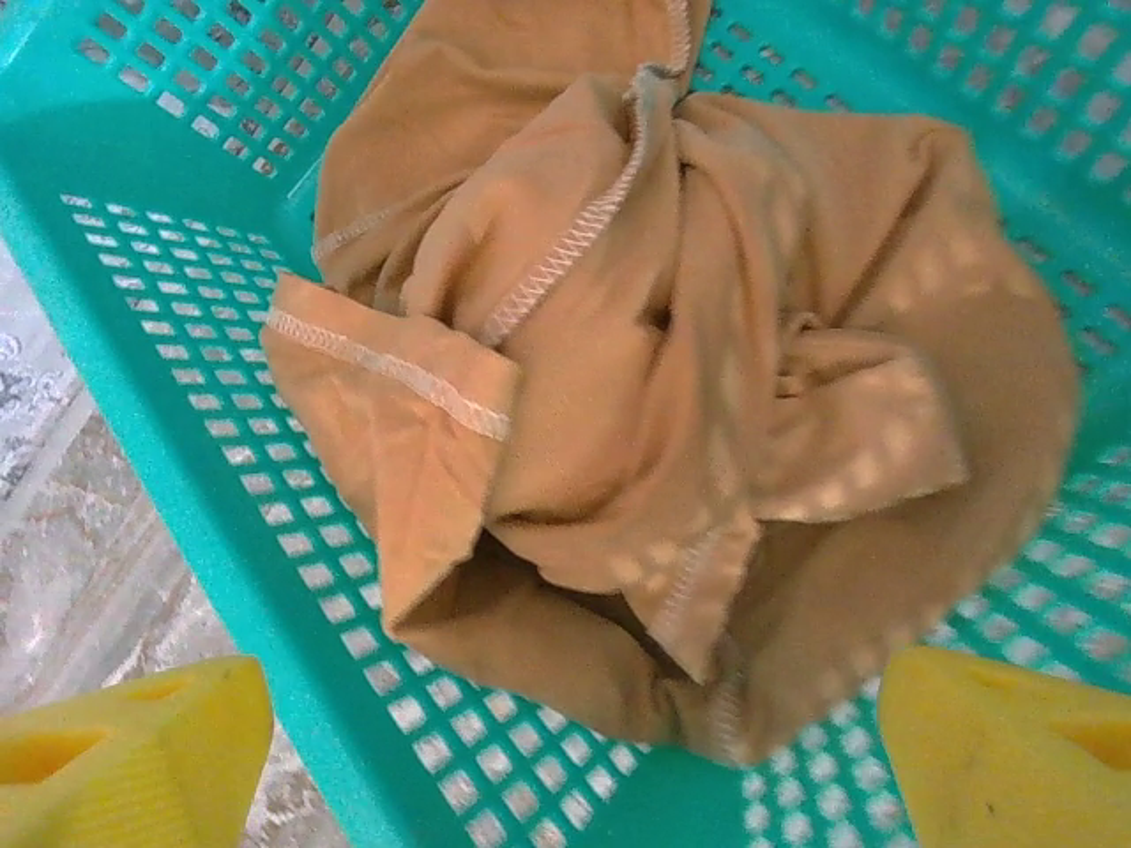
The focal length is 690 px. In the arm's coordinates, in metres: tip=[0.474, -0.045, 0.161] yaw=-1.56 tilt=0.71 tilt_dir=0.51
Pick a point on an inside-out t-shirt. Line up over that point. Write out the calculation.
Inside-out t-shirt: at (707, 354)
Going straight down, the gripper lands at: (720, 610)
Error right in the image ≈ 0.008 m
Error up in the image ≈ 0.063 m
Image right, in the arm's axes = (cos(yaw), sin(yaw)) = (cos(-1.56), sin(-1.56)) = (0.011, -1.000)
Image up, in the arm's axes = (-sin(yaw), cos(yaw)) = (1.000, 0.011)
Move = error right × image right + error up × image up = 0.008 × (0.011, -1.000) + 0.063 × (1.000, 0.011) = (0.063, -0.007) m
Goal = tip + move = (0.474, -0.045) + (0.063, -0.007) = (0.537, -0.052) m
Length of the move = √(0.063² + (-0.007)²) = 0.063 m
Lined up already (within 0.02 m)? 0.063 ≥ 0.02, so no
